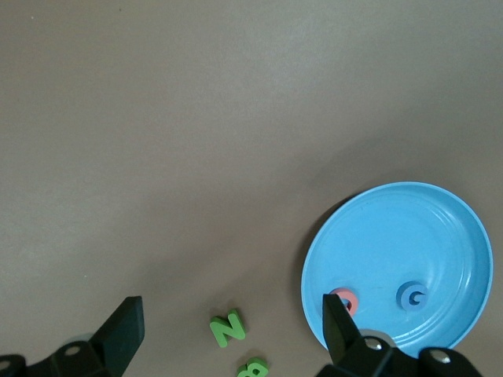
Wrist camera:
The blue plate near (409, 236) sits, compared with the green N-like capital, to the right in the photo.
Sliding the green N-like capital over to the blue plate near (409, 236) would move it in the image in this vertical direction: up.
